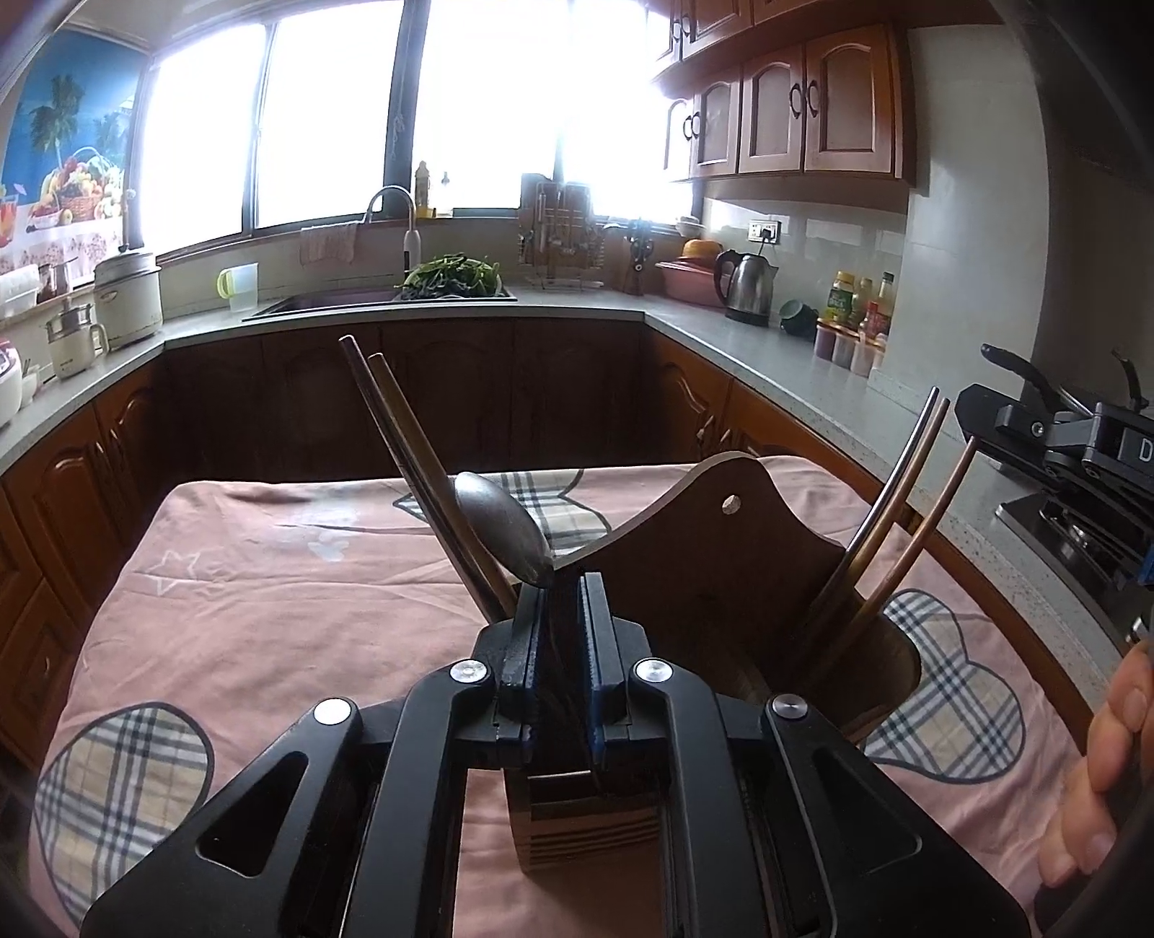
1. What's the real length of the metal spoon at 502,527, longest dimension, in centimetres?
3.6
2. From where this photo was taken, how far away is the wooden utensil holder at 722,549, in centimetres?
13.6
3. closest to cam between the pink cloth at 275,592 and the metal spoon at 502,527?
metal spoon
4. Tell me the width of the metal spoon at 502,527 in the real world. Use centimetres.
1.5
